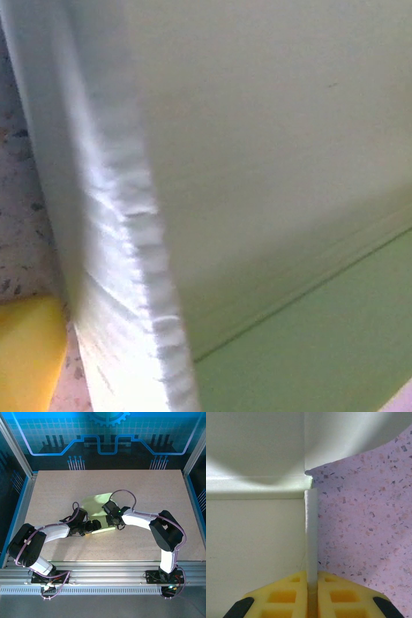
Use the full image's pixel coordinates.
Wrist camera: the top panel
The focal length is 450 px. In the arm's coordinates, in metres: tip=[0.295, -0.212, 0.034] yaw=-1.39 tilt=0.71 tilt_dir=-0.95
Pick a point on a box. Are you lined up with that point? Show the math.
Box: at (306, 111)
Going straight down, the gripper lands at: (187, 282)
Gap right in the picture ≈ 0.038 m
Gap up in the picture ≈ 0.040 m
Picture right, in the arm's axes = (cos(yaw), sin(yaw)) = (cos(-1.39), sin(-1.39)) = (0.180, -0.984)
Picture up, in the arm's axes = (-sin(yaw), cos(yaw)) = (0.984, 0.180)
Move = gap right × picture right + gap up × picture up = 0.038 × (0.180, -0.984) + 0.040 × (0.984, 0.180) = (0.046, -0.030) m
Target = tip + move = (0.295, -0.212) + (0.046, -0.030) = (0.341, -0.242) m
Length of the move = √(0.046² + (-0.030)²) = 0.055 m
Lined up (within 0.02 m)? 0.055 ≥ 0.02, so no
